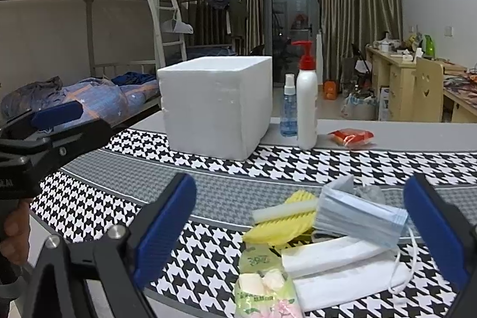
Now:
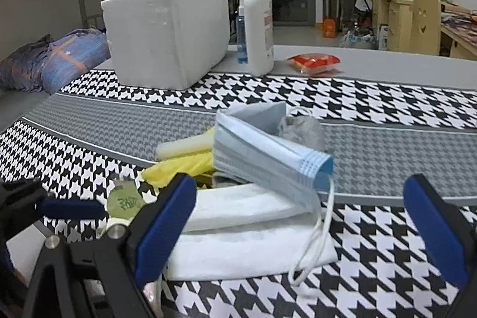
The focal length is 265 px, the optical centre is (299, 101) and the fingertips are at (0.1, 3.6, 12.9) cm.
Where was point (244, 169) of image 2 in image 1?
[342, 227]
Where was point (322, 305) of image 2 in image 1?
[410, 306]
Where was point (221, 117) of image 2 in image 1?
[328, 191]
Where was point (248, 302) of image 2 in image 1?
[362, 314]
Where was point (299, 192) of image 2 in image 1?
[387, 237]
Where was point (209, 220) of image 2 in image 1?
[319, 266]
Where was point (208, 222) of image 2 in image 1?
[318, 267]
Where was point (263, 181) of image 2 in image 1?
[356, 233]
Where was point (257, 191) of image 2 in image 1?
[351, 241]
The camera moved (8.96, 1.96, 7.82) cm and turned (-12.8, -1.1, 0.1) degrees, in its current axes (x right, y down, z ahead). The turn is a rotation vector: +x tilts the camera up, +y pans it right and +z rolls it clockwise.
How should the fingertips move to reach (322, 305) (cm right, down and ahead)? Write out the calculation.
In image 1: (410, 306)
Lens distortion: too large to triangulate
Depth by eye ~ 12.4 cm
Right of the camera ~ 1.4 cm
Down from the camera ~ 12.3 cm
From the fingertips = (right, down, depth) - fingertips = (1.4, 12.3, 12.4) - (0.1, 3.6, 12.9) = (1.3, 8.7, -0.5) cm
Between the fingers? no
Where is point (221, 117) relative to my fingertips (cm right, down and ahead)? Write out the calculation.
In image 1: (328, 191)
Lens distortion: small
With the camera's turn undone = (328, 191) rotated by (12.8, 1.1, -0.1) degrees = (332, 129)
Parallax in x = 332 - 221 = 111 px
Pixels from centre = 332 - 299 = 33 px
Depth = (focal length * move right - pixels from centre * move ahead) / parallax = (265 * 8.96 - 33 * 7.82) / 111 = (2374.4 - 258.06) / 111 = 2116.34 / 111 = 19.1 cm
Right of the camera ~ -5.8 cm
Down from the camera ~ 1.2 cm
From the fingertips = (right, down, depth) - fingertips = (-5.8, 1.2, 19.1) - (0.1, 3.6, 12.9) = (-5.9, -2.4, 6.2) cm
Between the fingers? no
